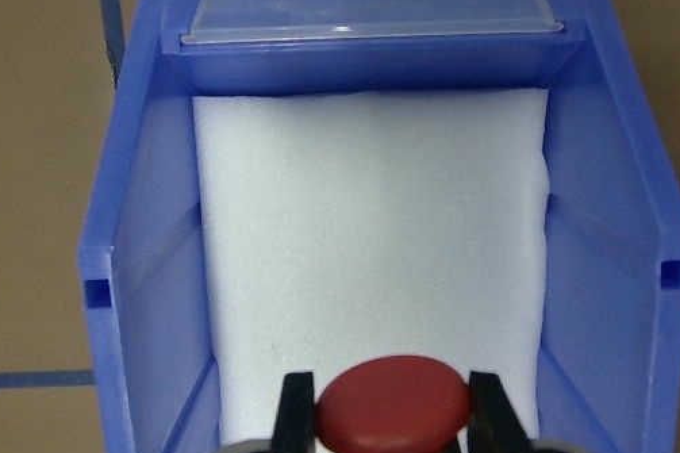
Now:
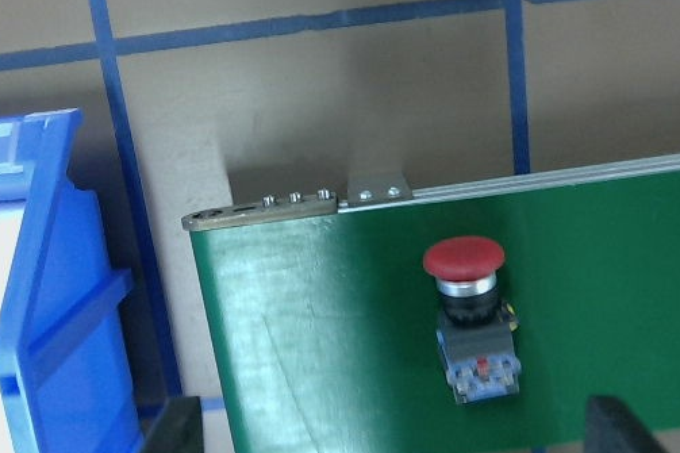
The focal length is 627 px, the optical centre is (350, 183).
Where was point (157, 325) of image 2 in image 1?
hidden
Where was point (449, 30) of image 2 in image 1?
out of view
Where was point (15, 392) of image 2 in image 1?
[672, 284]
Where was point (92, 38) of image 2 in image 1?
out of view
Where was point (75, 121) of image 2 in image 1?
out of view
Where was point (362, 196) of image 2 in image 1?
out of view
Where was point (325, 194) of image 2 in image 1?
out of view
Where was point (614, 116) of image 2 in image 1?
out of view
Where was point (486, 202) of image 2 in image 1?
out of view
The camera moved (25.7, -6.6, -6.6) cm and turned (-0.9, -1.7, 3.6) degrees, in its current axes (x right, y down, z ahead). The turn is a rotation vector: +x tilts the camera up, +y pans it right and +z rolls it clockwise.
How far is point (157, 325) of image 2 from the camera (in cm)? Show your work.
Match in image 1: hidden, so can't triangulate
Depth: about 40.8 cm
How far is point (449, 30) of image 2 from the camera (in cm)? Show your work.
Match in image 1: out of view, so can't triangulate
Depth: about 36.7 cm
